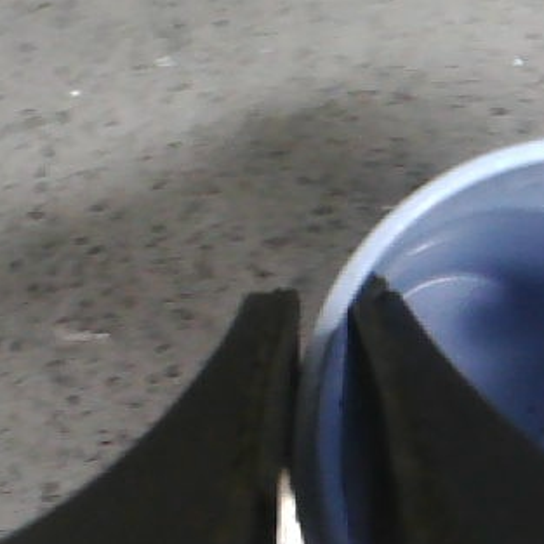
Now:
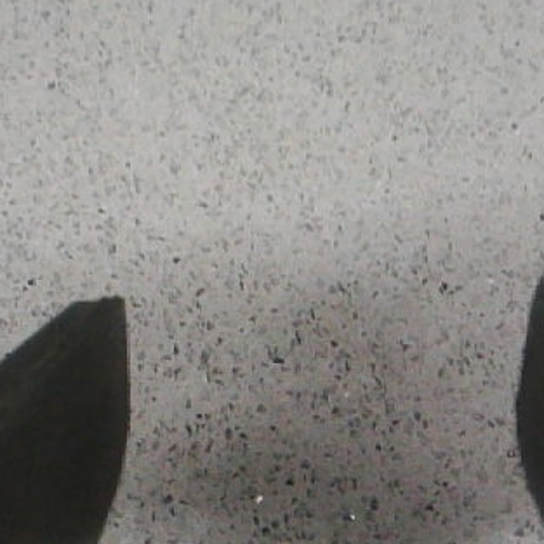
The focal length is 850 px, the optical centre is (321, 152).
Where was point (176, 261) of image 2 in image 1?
out of view
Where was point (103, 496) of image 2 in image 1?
on the gripper
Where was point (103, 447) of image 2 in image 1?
on the gripper
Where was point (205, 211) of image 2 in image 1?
out of view
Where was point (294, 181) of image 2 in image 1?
out of view
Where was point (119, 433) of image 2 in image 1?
on the gripper
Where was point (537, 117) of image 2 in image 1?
out of view
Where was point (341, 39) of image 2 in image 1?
out of view
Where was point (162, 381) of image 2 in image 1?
out of view
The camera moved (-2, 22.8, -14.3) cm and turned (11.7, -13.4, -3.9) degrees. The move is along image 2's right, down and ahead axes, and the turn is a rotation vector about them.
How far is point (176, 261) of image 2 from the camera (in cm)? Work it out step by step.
Same point in image 1: out of view, so can't triangulate
Depth by eye: about 27.6 cm
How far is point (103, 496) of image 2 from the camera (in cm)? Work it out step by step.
Same point in image 1: it moves with the camera, so can't triangulate
Depth by eye: about 10.5 cm
